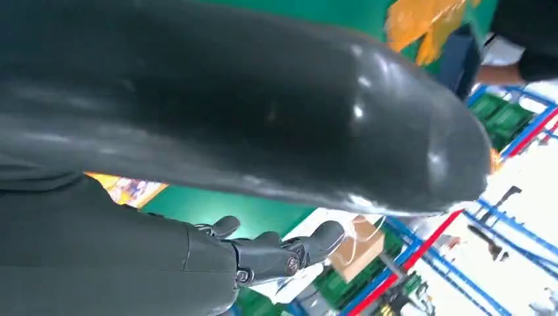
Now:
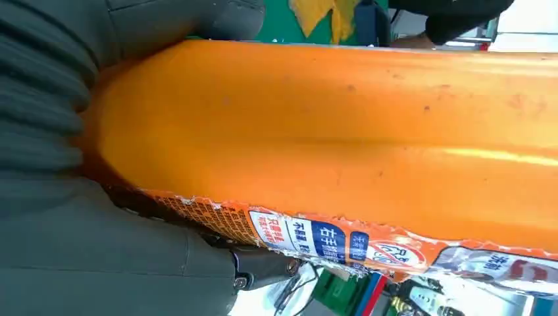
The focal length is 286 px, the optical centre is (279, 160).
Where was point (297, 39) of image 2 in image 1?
hidden
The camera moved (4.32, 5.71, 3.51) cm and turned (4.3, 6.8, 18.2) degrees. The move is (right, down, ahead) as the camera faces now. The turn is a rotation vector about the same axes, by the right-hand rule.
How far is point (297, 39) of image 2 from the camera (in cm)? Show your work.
Match in image 1: hidden, so can't triangulate
Depth by eye ≈ 62.8 cm
